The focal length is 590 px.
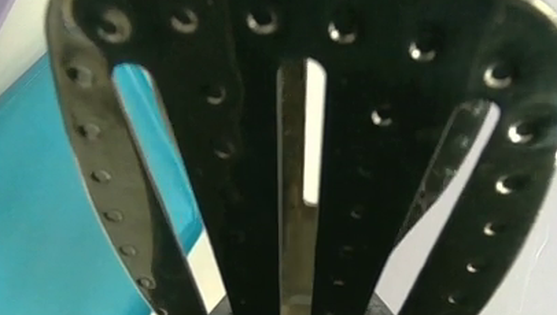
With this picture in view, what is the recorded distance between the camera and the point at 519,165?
2.56 inches

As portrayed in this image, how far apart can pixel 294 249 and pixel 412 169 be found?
2.2 cm

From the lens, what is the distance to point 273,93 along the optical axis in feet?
0.215

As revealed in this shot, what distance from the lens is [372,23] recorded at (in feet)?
0.194

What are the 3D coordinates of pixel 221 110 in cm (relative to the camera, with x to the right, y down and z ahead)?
(-0.6, -0.5, 6.8)

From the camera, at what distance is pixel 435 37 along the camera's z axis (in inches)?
2.31

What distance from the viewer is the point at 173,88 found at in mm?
67

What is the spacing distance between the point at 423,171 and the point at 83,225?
0.334 meters

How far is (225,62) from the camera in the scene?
64 mm

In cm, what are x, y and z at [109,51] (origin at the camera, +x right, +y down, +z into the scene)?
(-1.8, -1.1, 6.5)

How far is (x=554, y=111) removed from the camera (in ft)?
0.200

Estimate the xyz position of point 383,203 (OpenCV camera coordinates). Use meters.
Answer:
(0.013, 0.006, 0.071)

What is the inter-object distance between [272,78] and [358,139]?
0.012 m

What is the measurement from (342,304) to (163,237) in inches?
1.04

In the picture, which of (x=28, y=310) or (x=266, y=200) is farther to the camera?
(x=28, y=310)

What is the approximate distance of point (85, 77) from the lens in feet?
0.226

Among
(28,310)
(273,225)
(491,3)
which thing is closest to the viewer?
(491,3)

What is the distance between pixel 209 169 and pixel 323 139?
0.015 metres

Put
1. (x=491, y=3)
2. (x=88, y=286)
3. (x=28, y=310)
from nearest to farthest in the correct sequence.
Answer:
(x=491, y=3)
(x=28, y=310)
(x=88, y=286)

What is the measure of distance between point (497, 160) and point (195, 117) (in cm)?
3.4

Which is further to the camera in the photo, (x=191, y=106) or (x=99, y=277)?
(x=99, y=277)

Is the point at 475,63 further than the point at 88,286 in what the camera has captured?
No

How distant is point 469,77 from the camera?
0.060 m
